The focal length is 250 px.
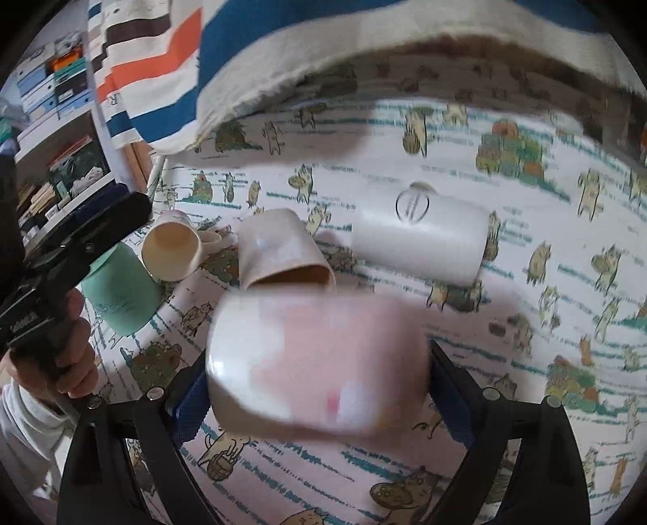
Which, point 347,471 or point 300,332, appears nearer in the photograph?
point 300,332

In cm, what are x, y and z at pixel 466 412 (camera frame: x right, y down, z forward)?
(4.6, 4.5, 6.1)

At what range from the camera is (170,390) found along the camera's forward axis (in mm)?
70

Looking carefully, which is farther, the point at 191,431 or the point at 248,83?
the point at 248,83

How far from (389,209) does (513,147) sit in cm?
14.4

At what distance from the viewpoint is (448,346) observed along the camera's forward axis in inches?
6.61

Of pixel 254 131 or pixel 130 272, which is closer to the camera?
pixel 130 272

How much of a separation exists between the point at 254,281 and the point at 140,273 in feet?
0.600

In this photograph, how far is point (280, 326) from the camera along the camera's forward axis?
0.087 meters

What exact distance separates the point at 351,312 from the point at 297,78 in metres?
0.185

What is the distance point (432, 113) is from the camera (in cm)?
18.7

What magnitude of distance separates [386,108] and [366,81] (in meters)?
0.137

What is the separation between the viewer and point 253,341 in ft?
0.279

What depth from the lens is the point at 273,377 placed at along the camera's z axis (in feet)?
0.266

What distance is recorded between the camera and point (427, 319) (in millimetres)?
191

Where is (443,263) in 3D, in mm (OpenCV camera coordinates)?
(94, -7, 180)

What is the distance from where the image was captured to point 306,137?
0.913ft

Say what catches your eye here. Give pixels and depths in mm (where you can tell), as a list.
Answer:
- beige cup (283, 250): 173 mm
- mint green cup (117, 295): 196 mm
- cream cup (172, 250): 305 mm
- cat-print tablecloth (546, 283)
- white mug (421, 238): 181 mm
